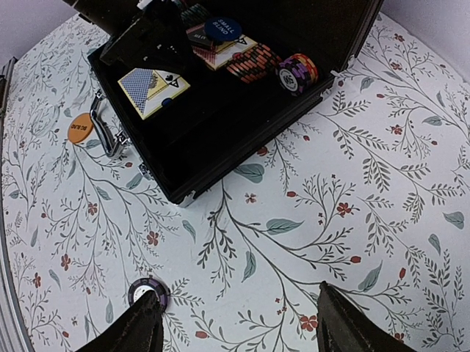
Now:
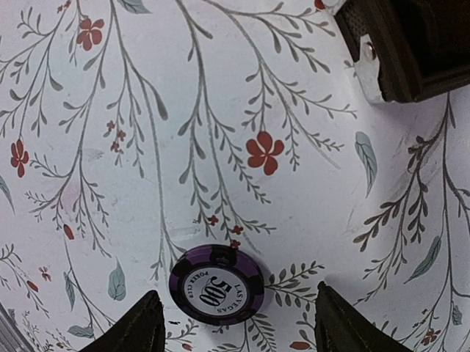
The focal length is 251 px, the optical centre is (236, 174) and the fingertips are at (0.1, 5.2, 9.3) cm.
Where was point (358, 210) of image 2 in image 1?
[193, 249]
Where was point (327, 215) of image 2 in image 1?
[181, 255]
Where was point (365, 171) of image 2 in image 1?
[190, 234]
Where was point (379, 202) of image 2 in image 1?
[201, 244]
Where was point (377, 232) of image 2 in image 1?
[207, 257]
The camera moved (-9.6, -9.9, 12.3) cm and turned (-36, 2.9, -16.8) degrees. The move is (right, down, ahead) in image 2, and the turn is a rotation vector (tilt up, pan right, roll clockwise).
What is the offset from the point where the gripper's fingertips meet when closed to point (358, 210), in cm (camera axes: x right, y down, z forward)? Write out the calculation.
Same point in image 1: (193, 249)
Lens distortion: too large to triangulate
Depth ≈ 8.9 cm
Right of the camera ≈ 4.8 cm
Down from the camera ≈ 1.4 cm
From the fingertips = (right, down, depth) - fingertips = (4.8, 1.4, 8.9) - (0.1, 5.2, 9.3) = (4.7, -3.8, -0.4) cm
Between the fingers? no
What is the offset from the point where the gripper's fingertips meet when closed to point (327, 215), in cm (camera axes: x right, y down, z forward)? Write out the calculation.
Same point in image 1: (181, 255)
Lens distortion: too large to triangulate
Depth ≈ 9.1 cm
Right of the camera ≈ 3.5 cm
Down from the camera ≈ 1.6 cm
From the fingertips = (right, down, depth) - fingertips = (3.5, 1.6, 9.1) - (0.1, 5.2, 9.3) = (3.4, -3.6, -0.2) cm
Between the fingers? no
